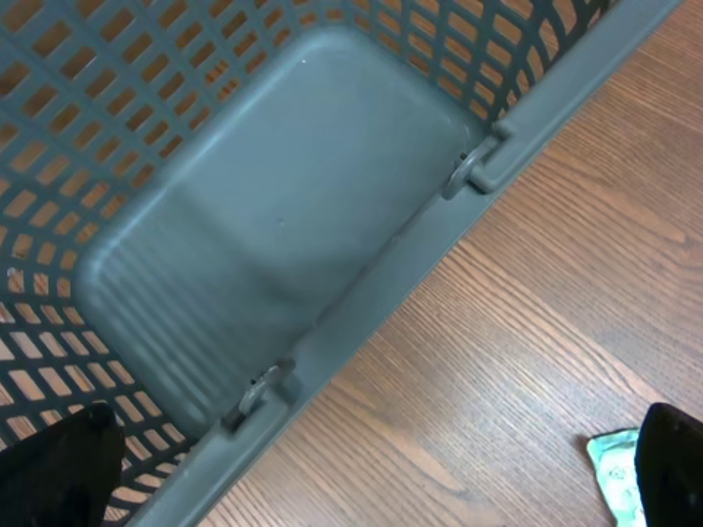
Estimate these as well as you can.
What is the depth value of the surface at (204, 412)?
16.1 inches
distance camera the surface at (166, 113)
15.9 inches
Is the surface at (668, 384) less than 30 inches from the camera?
yes
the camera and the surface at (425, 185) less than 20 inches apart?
yes
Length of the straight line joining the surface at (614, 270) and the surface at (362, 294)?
13.4 inches
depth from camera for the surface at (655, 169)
16.4 inches
